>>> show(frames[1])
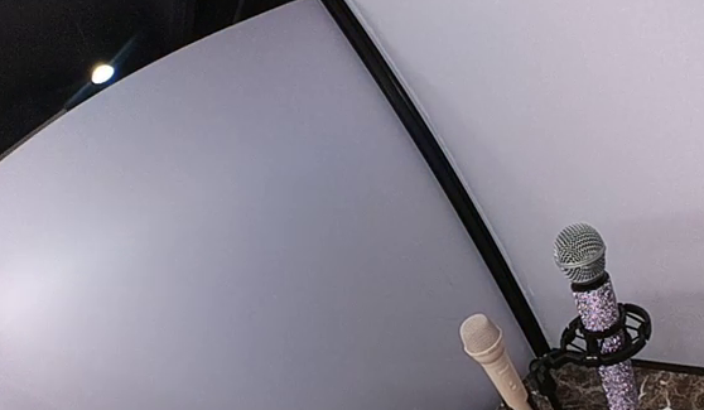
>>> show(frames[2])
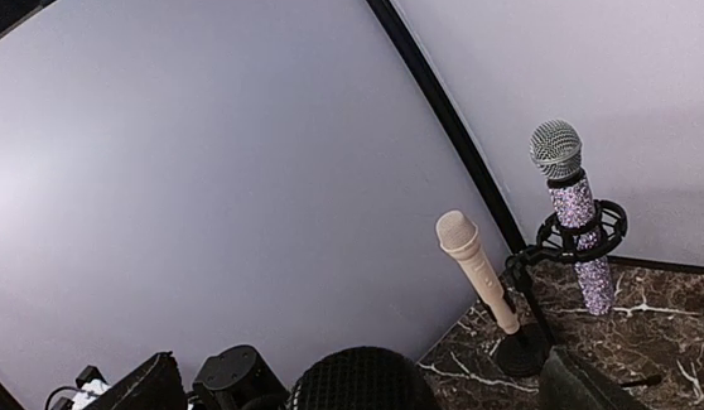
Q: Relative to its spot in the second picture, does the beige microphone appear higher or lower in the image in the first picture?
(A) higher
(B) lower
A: (B) lower
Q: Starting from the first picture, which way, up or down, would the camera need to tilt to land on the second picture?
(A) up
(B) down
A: (B) down
